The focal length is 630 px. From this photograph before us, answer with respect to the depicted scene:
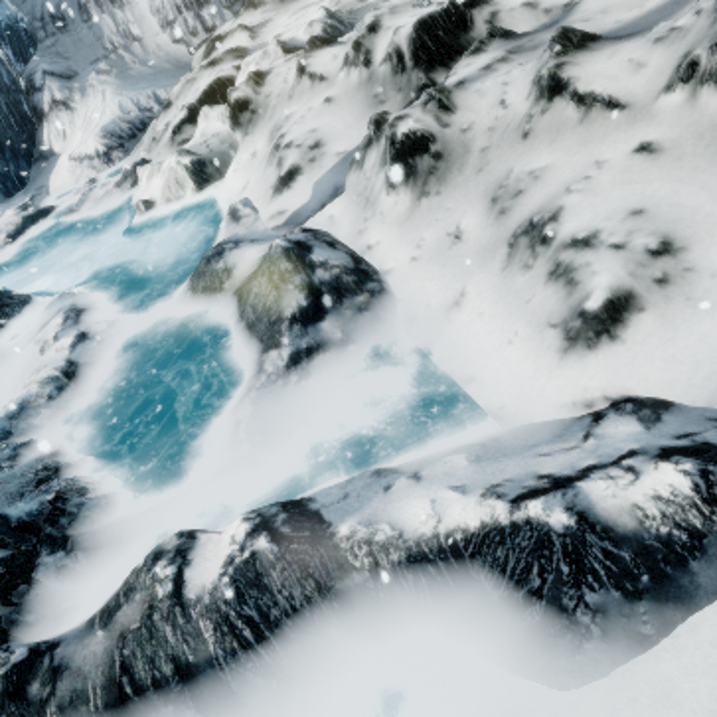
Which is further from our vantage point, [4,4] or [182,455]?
[4,4]

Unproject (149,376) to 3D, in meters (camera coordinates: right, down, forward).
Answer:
(-2.19, 0.19, 6.34)

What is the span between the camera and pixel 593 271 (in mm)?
4106

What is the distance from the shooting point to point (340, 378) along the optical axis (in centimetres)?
492

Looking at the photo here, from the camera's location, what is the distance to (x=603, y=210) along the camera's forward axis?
14.4 ft

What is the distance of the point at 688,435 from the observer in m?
3.24

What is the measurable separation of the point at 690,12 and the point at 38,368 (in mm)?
6590

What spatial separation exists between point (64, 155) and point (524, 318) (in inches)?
536

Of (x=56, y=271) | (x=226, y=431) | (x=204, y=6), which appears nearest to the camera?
(x=226, y=431)

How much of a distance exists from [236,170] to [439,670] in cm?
796

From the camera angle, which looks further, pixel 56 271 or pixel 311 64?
pixel 56 271

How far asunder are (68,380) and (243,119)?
17.9 ft

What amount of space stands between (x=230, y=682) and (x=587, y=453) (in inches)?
85.4

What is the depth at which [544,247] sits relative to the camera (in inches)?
178

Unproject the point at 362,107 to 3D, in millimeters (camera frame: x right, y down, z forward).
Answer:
(-6, -3007, 7910)

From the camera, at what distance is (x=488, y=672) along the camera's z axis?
2949 mm

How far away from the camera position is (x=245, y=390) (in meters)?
5.15

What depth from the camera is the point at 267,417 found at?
15.7 feet

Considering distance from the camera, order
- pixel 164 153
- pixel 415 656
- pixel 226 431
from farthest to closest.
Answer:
pixel 164 153 > pixel 226 431 > pixel 415 656

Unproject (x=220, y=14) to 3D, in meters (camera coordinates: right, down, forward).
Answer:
(-3.65, -8.77, 16.49)

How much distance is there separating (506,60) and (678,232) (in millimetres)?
3126

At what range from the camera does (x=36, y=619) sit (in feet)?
12.6

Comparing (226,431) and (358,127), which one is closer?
(226,431)
